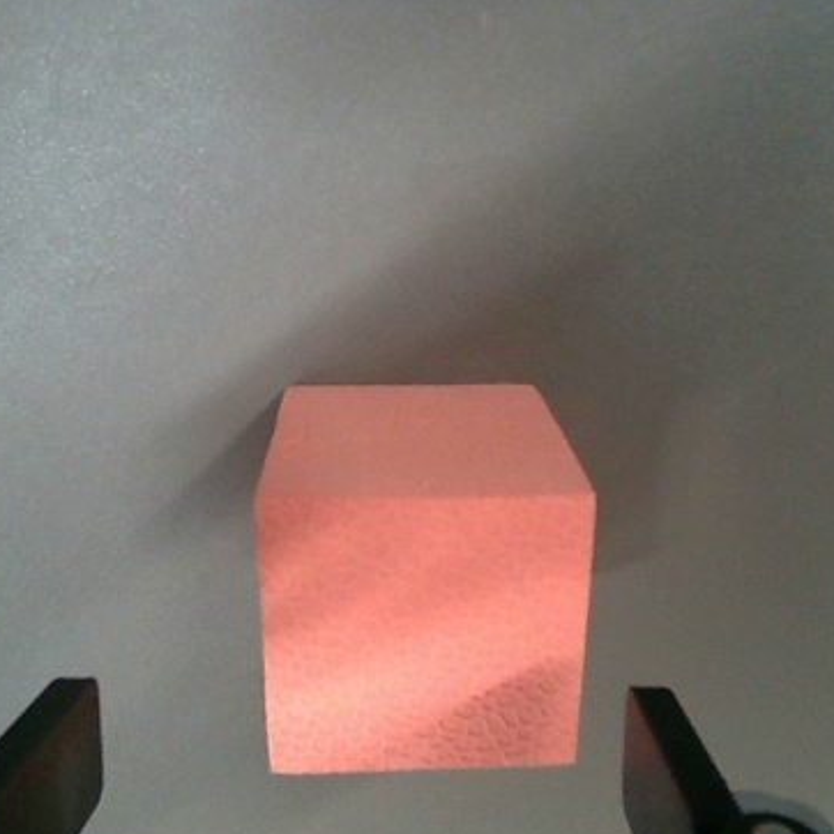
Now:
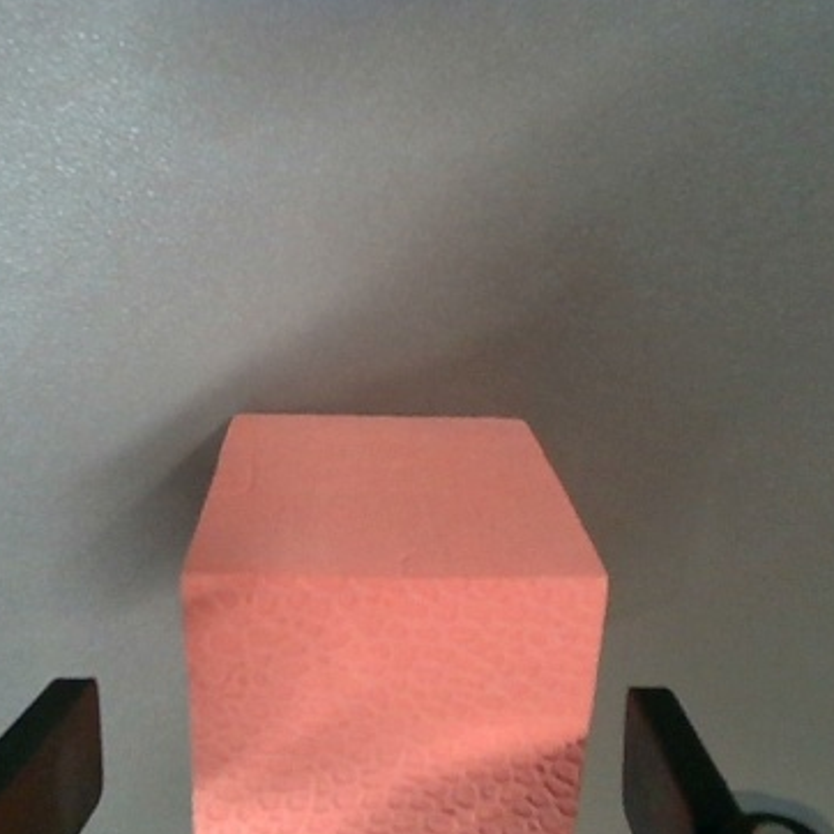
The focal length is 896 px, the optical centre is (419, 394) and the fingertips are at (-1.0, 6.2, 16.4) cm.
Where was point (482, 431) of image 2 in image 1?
[497, 394]
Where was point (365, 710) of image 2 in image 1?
[402, 609]
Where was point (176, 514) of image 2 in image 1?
[239, 476]
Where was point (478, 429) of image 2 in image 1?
[493, 392]
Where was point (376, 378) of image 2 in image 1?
[406, 353]
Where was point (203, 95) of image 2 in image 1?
[256, 120]
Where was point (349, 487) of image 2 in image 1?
[385, 437]
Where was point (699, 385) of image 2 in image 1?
[683, 352]
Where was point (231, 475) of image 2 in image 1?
[288, 431]
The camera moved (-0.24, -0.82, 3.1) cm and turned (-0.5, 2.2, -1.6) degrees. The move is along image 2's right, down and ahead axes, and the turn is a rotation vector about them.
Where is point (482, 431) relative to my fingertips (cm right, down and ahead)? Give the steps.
In image 1: (497, 394)
Lens distortion: small
Corrected for the turn = (497, 394) rotated by (0.5, -2.2, 1.6) degrees = (463, 388)
Disparity in y = 388 − 431 = -43 px
Pixels from centre = 388 − 394 = -6 px
Depth = (focal length × move down − pixels from centre × move ahead) / disparity = (896 × (-0.82) − (-6) × 3.1) / (-43) = (-734.72 − (-18.6)) / (-43) = -716.12 / (-43) = 16.7 cm
Right of the camera = (x − centre x) × depth / focal length = (482 − 419) × 16.7 / 896 = 1.2 cm
Down from the camera = (y − centre y) × depth / focal length = (431 − 394) × 16.7 / 896 = 0.7 cm
From the fingertips = (right, down, depth) − fingertips = (1.2, 0.7, 16.7) − (-1.0, 6.2, 16.4) = (2.2, -5.5, 0.3) cm
Between the fingers? no
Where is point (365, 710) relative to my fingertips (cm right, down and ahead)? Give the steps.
In image 1: (402, 609)
Lens distortion: small
Corrected for the turn = (402, 609) rotated by (0.5, -2.2, 1.6) degrees = (362, 600)
Disparity in y = 600 − 710 = -110 px
Pixels from centre = 600 − 394 = 206 px
Depth = (focal length × move down − pixels from centre × move ahead) / disparity = (896 × (-0.82) − 206 × 3.1) / (-110) = (-734.72 − 638.6) / (-110) = -1373.32 / (-110) = 12.5 cm
Right of the camera = (x − centre x) × depth / focal length = (365 − 419) × 12.5 / 896 = -0.8 cm
Down from the camera = (y − centre y) × depth / focal length = (710 − 394) × 12.5 / 896 = 4.4 cm
From the fingertips = (right, down, depth) − fingertips = (-0.8, 4.4, 12.5) − (-1.0, 6.2, 16.4) = (0.2, -1.8, -3.9) cm
Between the fingers? no
